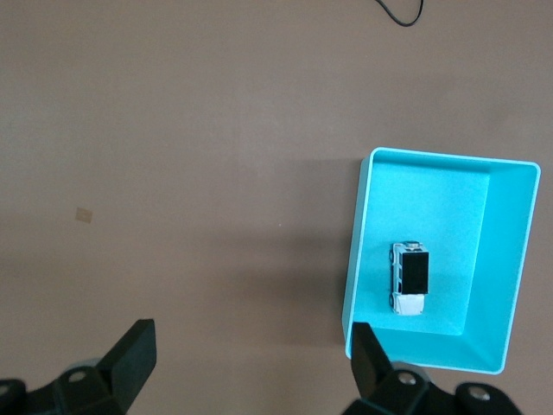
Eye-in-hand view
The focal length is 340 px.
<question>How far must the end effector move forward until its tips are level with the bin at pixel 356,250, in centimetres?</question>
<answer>Approx. 35.1 centimetres.</answer>
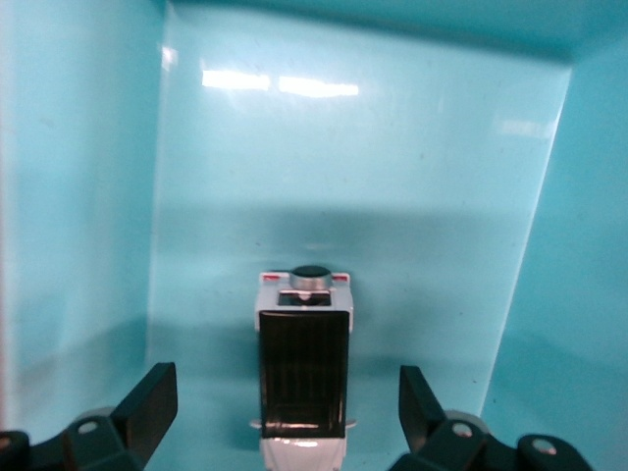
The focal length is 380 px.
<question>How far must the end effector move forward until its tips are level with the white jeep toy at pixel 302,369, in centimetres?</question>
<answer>Approx. 1.3 centimetres.</answer>
